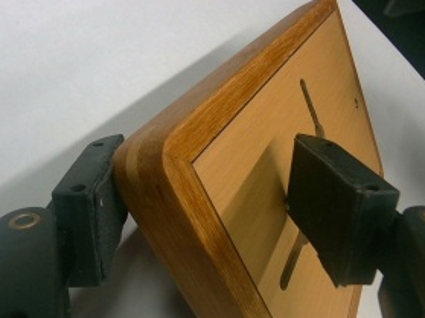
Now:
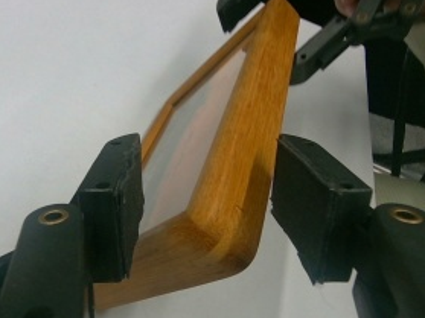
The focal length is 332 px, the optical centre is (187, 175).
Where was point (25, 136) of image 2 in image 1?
[176, 84]
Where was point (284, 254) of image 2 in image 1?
out of view
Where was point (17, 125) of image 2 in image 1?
[169, 67]
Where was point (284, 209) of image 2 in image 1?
on the gripper
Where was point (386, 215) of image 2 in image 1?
on the gripper
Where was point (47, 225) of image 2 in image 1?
on the gripper
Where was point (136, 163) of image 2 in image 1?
on the gripper
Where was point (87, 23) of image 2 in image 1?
out of view
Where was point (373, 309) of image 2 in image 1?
on the gripper
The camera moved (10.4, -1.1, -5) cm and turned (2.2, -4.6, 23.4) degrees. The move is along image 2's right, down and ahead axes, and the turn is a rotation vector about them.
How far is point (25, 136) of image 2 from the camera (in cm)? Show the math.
Same point in image 1: (176, 84)
Lens distortion: small
Without the rotation = (176, 84) rotated by (-2.2, 4.6, -23.4) degrees = (170, 104)
Disparity in x = 170 - 25 = 145 px
Pixels from centre = 170 - 187 = -17 px
Depth = (focal length * move right - pixels from centre * move ahead) / disparity = (332 * 10.4 - (-17) * (-5)) / 145 = (3452.8 - 85) / 145 = 3367.8 / 145 = 23.2 cm
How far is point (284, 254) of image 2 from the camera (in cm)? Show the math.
Same point in image 1: out of view, so can't triangulate
Depth ~ 22.3 cm
